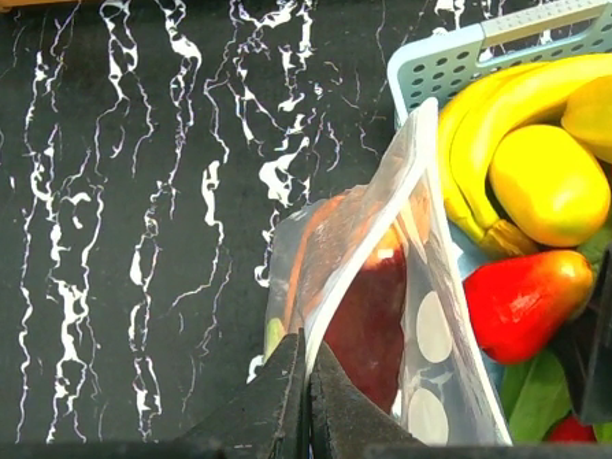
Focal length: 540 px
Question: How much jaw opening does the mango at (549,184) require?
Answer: 0.080 metres.

